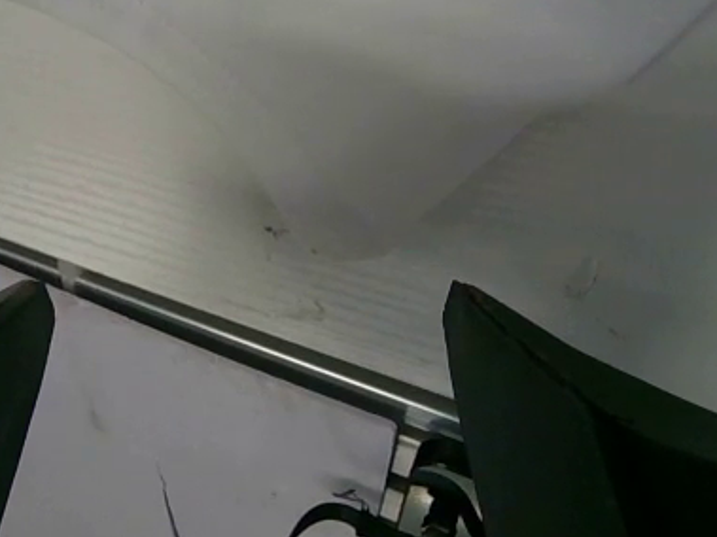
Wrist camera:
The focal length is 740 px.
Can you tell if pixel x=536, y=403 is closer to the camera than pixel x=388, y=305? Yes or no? yes
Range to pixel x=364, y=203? 18.2 centimetres.
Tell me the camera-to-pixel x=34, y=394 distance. Around 13.5 centimetres.
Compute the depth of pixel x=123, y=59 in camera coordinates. Its depth is about 17.7 centimetres.
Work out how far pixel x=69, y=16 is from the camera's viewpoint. The camera is 17.4 centimetres from pixel x=69, y=16.
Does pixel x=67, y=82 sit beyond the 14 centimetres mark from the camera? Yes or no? yes
